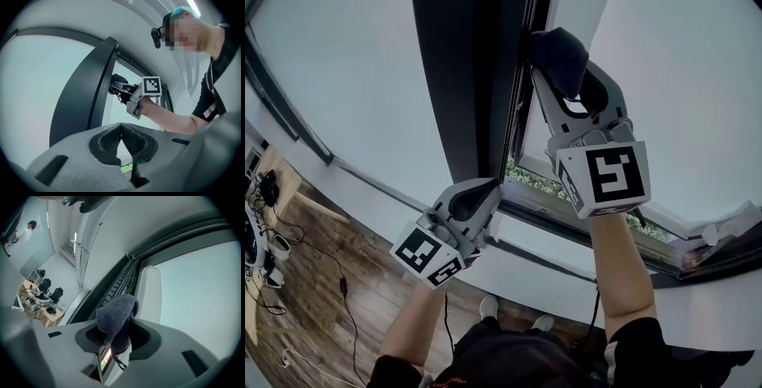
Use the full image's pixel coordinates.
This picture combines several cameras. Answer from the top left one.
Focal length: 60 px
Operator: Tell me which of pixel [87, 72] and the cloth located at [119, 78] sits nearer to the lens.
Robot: Depth-wise, of pixel [87, 72] and the cloth located at [119, 78], the nearer is pixel [87, 72].
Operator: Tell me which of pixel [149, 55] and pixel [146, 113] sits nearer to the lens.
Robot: Depth-wise, of pixel [149, 55] and pixel [146, 113], the nearer is pixel [146, 113].
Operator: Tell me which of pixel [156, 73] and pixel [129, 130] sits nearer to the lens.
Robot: Depth-wise, of pixel [156, 73] and pixel [129, 130], the nearer is pixel [129, 130].
